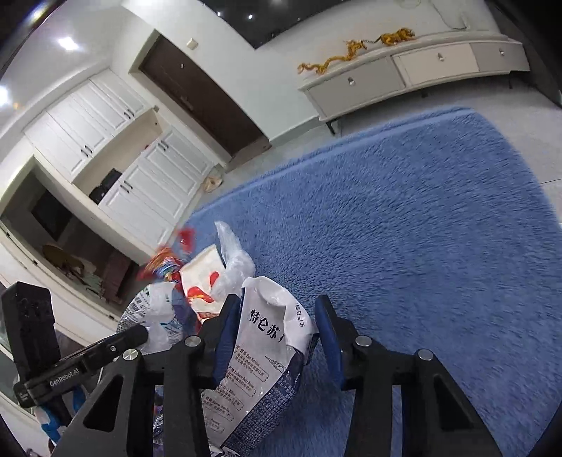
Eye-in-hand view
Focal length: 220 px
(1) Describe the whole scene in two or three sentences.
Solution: The tilted view shows a room with a large blue carpet on a pale floor, white cabinets on the left and a dark door at the back. A low cabinet with drawers stands along the far wall with a golden, twisting ornament on top. In the foreground, black gripper fingers are at crumpled plastic packaging with printed text, with red and white wrappers beside it.
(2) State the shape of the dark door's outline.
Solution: Rectangular.
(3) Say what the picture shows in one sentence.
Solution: A black gripper is at some crumpled printed plastic packaging over a blue carpet in a room with white cabinets.
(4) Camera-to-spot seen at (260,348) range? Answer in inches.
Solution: approx. 4.0 inches
